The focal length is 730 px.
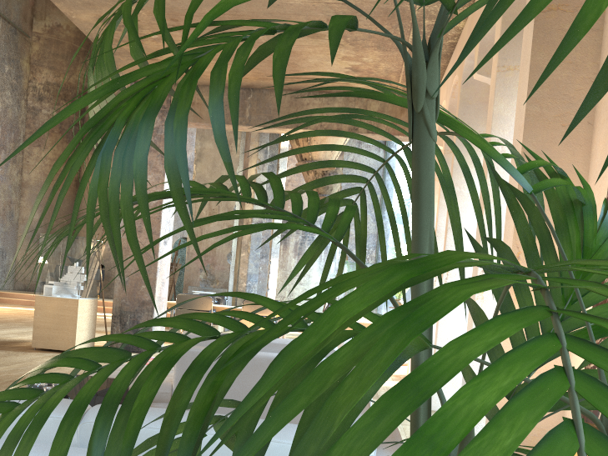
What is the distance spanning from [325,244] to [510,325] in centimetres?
103

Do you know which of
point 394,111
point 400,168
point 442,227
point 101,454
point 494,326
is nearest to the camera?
point 494,326

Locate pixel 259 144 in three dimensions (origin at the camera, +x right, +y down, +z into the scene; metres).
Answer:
(-0.99, -1.83, 16.67)

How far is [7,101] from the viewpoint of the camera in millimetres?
23679

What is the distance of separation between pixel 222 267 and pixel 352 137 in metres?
16.3

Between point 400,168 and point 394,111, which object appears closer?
point 394,111

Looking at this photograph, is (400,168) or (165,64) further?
(400,168)

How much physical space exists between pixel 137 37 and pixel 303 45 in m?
8.14

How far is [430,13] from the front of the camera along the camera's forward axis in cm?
744

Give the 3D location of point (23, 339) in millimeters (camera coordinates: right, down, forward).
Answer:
(-4215, 1670, 10773)

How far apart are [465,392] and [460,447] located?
473mm

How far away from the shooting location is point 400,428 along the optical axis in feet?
19.6

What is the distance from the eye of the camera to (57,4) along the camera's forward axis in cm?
796

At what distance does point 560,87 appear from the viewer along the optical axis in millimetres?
4316

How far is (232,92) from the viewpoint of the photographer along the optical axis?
61 centimetres

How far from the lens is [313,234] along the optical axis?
78.1 ft

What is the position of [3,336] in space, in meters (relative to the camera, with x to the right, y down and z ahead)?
(-4.62, 1.66, 11.02)

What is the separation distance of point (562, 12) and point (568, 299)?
3.96 meters

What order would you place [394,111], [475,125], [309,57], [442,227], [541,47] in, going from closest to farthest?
[541,47] < [475,125] < [442,227] < [309,57] < [394,111]

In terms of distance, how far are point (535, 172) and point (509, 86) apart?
4.82 metres

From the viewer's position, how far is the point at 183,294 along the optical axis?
12395 mm

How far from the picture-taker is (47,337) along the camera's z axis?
31.1 feet

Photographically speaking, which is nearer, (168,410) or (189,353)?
(168,410)
